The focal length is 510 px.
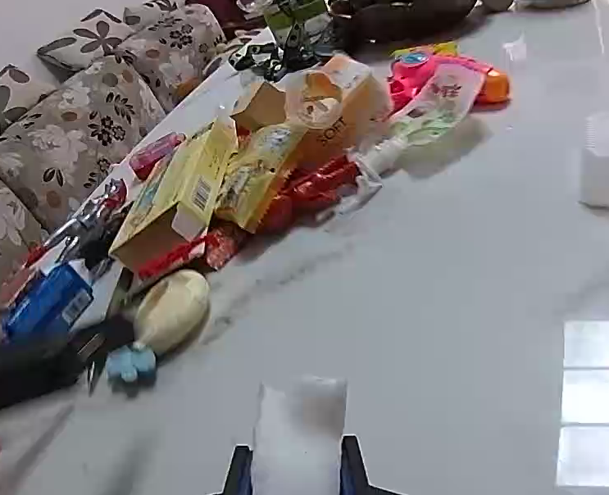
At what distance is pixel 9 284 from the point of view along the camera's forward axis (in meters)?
0.401

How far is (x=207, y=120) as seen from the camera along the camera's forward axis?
2.211 ft

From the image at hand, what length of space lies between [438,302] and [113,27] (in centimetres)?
231.6

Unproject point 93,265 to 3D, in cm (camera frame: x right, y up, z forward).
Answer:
(-19.4, -1.1, 43.8)

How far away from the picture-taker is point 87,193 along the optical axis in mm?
1702

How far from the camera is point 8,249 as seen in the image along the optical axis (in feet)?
4.559

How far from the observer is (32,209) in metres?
1.503

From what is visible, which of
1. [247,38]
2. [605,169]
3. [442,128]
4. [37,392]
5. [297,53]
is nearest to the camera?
[37,392]

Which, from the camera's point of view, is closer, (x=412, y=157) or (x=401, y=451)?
(x=401, y=451)

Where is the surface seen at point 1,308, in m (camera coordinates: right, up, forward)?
(-0.257, -0.042, 0.369)

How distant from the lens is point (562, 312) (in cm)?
20.9

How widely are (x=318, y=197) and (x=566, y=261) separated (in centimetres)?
17.4

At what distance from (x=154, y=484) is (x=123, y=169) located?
53.5 cm

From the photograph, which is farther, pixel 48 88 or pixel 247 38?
pixel 247 38

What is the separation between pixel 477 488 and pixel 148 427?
7.13 inches

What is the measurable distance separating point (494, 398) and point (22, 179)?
1.674m

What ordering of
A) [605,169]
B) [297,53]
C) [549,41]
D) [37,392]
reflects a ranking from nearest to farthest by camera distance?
[37,392] → [605,169] → [549,41] → [297,53]

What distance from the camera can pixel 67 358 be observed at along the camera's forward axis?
17.2cm

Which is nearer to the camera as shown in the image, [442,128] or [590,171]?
[590,171]

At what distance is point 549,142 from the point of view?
31.7 centimetres

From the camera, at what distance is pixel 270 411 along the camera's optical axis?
115mm

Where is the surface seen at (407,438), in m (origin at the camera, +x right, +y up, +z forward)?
(0.043, -0.078, 0.193)

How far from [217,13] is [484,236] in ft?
9.774
